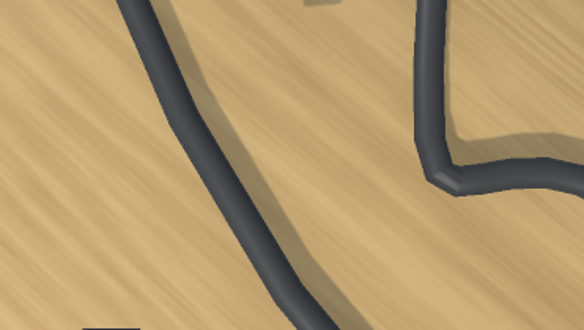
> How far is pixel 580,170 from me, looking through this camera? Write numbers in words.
sixteen centimetres
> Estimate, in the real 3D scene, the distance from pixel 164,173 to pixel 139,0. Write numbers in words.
four centimetres
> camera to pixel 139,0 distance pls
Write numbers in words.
sixteen centimetres
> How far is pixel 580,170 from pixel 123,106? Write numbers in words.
nine centimetres
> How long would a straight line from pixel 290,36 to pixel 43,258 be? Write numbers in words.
seven centimetres
